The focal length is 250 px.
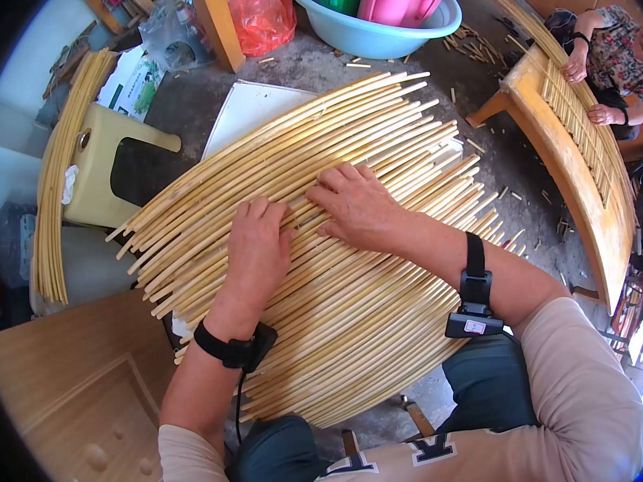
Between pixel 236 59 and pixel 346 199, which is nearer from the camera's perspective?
pixel 346 199

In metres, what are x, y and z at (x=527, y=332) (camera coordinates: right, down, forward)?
(0.222, 0.102, 0.186)

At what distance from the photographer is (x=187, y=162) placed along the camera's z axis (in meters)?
0.56

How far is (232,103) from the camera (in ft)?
1.10

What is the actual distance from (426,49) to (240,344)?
0.92 meters

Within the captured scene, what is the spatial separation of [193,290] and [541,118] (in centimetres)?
78.3

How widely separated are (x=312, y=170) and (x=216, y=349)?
25.6 centimetres

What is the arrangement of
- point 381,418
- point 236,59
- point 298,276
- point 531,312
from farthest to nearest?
1. point 381,418
2. point 236,59
3. point 298,276
4. point 531,312

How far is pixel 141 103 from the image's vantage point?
51.4cm

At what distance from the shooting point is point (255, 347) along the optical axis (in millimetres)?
285

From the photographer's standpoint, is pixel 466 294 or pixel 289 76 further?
pixel 289 76

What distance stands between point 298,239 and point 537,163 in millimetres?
910

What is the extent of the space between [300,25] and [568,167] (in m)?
0.89

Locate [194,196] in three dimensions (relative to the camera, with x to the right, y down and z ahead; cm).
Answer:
(-18.7, -6.3, 32.4)

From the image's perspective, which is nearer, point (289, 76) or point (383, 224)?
point (383, 224)

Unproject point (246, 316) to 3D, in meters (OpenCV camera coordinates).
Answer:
(-0.079, 0.079, 0.244)

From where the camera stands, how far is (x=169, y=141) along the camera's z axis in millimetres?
524

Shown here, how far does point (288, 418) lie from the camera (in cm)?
34.3

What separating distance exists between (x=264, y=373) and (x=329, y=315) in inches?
5.69

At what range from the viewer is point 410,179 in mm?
339

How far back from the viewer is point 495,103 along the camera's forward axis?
437 mm

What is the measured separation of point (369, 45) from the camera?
18.43 inches

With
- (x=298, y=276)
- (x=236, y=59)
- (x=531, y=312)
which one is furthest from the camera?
(x=236, y=59)
